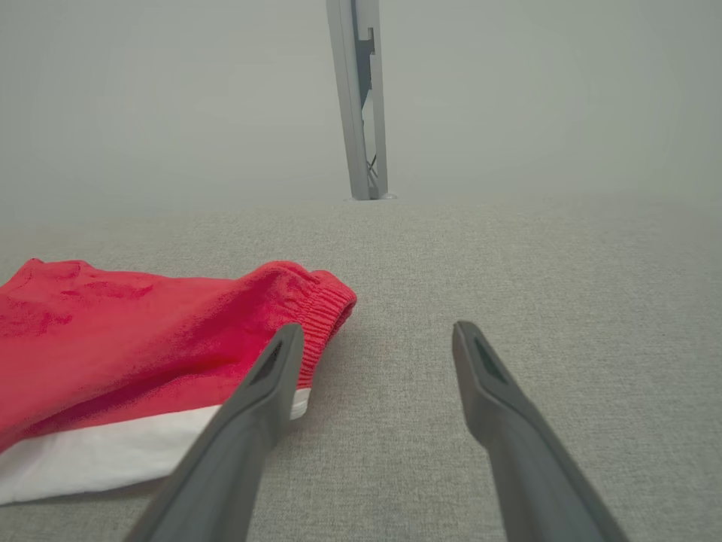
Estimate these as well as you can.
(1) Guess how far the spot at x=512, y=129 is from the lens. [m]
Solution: 0.633
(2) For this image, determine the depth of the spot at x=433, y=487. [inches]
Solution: 6.2
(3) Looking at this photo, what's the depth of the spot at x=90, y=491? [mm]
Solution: 168
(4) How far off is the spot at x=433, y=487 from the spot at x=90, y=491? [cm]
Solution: 16.1
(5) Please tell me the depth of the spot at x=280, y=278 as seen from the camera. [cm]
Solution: 17.6
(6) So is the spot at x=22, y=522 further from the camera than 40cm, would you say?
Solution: No.
